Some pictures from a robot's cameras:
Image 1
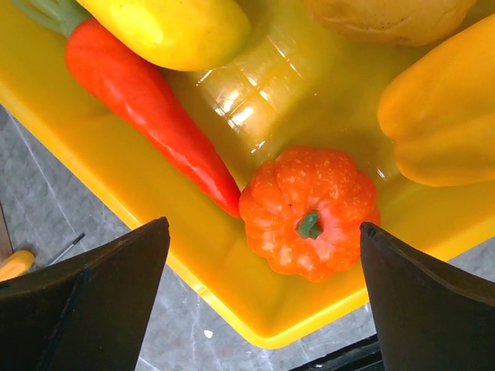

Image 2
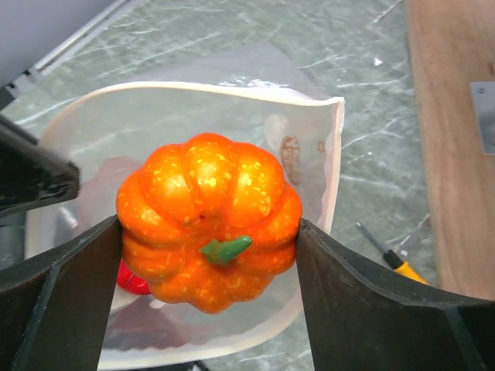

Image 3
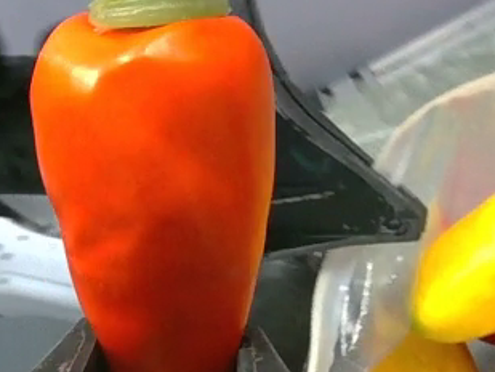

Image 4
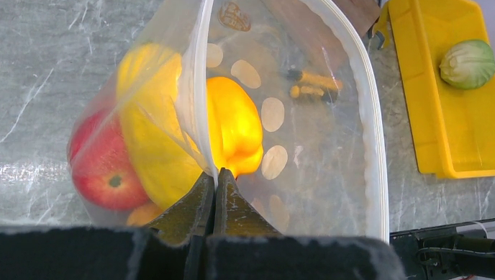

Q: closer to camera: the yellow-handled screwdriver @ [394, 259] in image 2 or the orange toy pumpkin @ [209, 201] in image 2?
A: the orange toy pumpkin
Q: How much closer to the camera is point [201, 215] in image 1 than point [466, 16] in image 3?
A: 415 millimeters
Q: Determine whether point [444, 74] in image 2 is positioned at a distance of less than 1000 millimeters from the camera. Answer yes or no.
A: yes
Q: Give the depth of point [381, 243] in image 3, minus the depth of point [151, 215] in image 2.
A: 167 millimeters
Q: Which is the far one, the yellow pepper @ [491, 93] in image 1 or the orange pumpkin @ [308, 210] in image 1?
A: the orange pumpkin
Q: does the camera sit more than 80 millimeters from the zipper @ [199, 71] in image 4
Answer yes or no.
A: yes
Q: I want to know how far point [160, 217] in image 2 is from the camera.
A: 125 millimeters
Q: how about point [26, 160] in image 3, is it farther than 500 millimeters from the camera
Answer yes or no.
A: no
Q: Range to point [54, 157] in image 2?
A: 134 millimeters
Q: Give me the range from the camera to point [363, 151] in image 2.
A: 442 millimeters
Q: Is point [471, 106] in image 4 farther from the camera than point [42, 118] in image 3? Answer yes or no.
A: yes
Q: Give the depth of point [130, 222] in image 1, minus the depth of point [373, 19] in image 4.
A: -374 millimeters
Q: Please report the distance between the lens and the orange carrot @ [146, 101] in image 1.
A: 197 millimeters
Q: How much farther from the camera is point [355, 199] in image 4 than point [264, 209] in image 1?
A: 293 millimeters
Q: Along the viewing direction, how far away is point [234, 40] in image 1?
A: 177 millimeters
